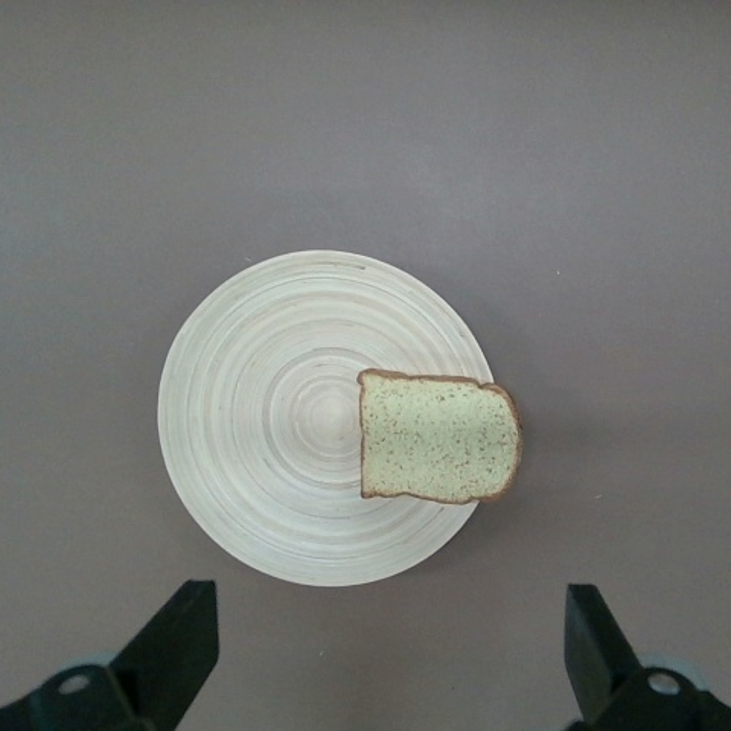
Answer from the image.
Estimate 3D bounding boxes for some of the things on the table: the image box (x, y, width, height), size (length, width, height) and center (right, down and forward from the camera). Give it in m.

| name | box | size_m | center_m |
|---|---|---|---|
| round white plate | [158, 251, 334, 335] | [0.295, 0.275, 0.037] | [-0.039, 0.051, 0.542] |

